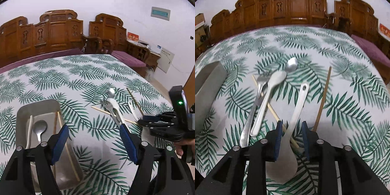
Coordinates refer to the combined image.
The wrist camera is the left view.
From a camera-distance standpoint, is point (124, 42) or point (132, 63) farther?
point (124, 42)

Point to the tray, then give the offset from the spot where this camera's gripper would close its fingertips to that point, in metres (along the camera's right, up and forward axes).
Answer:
(21, 113), offset (-0.196, 0.000, 0.050)

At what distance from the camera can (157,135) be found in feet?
0.527

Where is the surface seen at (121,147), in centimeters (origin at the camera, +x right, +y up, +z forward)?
(6.3, -12.6, 20.6)

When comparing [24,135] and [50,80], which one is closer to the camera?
[24,135]

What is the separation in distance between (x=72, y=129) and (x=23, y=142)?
137 mm

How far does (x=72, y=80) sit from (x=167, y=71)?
1.772 m

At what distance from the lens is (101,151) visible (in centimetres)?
19.3

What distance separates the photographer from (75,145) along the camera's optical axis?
19.3 centimetres

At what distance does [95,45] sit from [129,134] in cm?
91.5

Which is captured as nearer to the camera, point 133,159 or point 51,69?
point 133,159

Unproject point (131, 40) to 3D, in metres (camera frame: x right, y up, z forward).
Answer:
(0.659, 1.098, 1.431)

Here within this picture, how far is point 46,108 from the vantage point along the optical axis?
22.9 cm

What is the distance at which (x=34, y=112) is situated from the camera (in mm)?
215

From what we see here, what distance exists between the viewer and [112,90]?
33.7 cm

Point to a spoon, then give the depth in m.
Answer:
[39, 127], 0.199 m

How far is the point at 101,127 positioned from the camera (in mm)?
243

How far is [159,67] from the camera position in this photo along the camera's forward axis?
1.457 meters

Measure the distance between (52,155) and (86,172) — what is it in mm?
144
